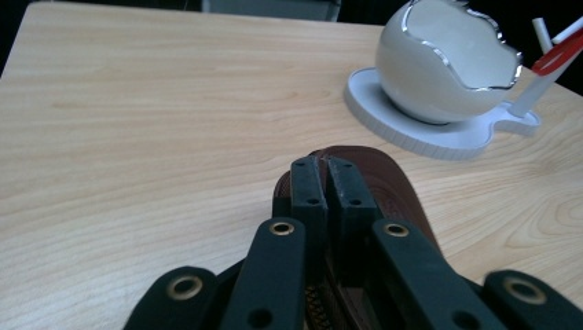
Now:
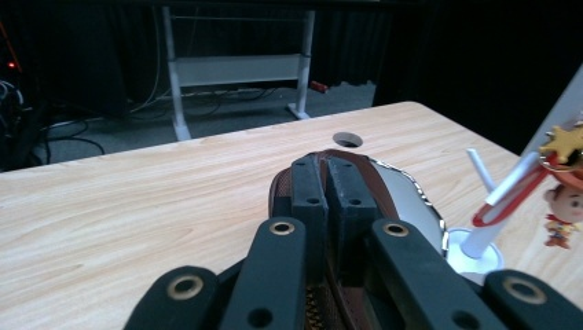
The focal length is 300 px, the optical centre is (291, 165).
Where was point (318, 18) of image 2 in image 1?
out of view
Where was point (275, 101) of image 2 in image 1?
hidden
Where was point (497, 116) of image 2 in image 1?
hidden
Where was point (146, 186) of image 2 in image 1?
[246, 36]
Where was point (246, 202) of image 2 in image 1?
[331, 61]
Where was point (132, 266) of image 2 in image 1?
[254, 76]
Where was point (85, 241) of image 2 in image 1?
[212, 56]
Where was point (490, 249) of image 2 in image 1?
[530, 115]
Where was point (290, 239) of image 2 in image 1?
on the gripper
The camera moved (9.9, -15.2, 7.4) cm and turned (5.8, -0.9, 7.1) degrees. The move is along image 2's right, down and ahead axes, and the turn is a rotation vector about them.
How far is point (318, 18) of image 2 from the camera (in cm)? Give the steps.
In image 1: out of view, so can't triangulate
Depth by eye ≈ 200.0 cm
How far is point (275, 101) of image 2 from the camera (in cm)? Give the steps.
In image 1: hidden, so can't triangulate
Depth by eye ≈ 219.7 cm
